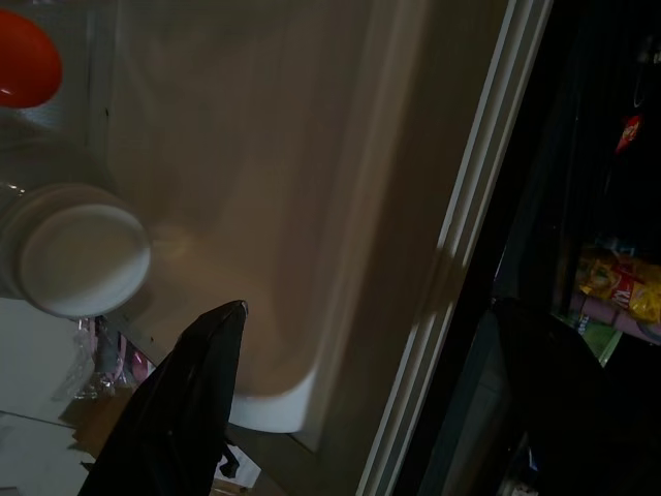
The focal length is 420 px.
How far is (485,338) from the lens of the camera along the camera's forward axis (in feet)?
0.370

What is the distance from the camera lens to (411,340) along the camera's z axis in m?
0.118

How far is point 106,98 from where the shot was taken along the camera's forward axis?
9.84 inches

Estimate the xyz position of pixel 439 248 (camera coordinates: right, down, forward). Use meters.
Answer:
(0.029, 0.002, 0.112)

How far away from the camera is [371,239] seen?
12.4 centimetres

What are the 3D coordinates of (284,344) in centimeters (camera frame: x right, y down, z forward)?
(-1.6, 3.6, 14.6)

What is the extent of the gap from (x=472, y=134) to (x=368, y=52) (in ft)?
0.139

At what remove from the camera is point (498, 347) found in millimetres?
111

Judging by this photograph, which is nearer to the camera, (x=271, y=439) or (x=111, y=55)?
(x=271, y=439)

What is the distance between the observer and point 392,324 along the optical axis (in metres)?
0.121

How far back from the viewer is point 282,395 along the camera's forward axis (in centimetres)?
13.8

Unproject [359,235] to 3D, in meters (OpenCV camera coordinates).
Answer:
(0.009, -0.002, 0.126)

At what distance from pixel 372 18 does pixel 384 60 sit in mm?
15

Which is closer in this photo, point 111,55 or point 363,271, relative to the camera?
point 363,271

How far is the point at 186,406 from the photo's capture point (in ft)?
0.241

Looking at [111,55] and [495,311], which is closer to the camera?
[495,311]

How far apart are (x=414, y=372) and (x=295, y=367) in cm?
4.2

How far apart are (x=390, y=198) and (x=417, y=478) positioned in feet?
0.287

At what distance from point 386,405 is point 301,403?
0.104 feet

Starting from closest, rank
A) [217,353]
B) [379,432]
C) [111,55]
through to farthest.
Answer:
[217,353] → [379,432] → [111,55]

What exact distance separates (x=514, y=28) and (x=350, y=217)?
0.064m

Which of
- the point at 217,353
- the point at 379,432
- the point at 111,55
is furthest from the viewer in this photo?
the point at 111,55

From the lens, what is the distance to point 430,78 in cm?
11.1
